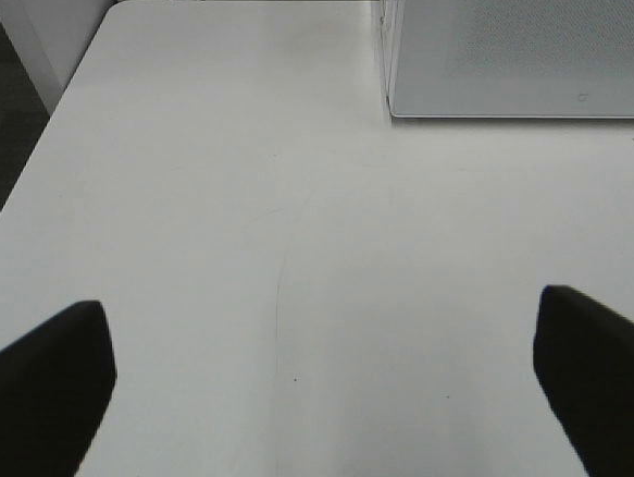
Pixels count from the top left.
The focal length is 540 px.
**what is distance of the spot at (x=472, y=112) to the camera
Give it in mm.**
507

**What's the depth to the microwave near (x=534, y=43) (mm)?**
444

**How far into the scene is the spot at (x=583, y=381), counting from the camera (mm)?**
105

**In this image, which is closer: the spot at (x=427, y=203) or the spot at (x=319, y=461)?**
spot at (x=319, y=461)

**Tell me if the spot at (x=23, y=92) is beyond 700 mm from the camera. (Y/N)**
Y.

